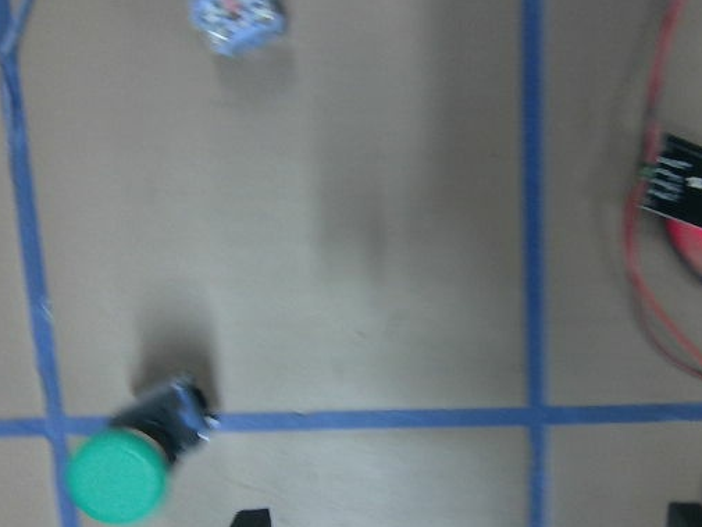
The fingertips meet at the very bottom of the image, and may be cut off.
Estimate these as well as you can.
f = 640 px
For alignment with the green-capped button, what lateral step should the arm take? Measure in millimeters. 125 millimeters to the left
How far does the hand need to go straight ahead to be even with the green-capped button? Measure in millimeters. 82 millimeters
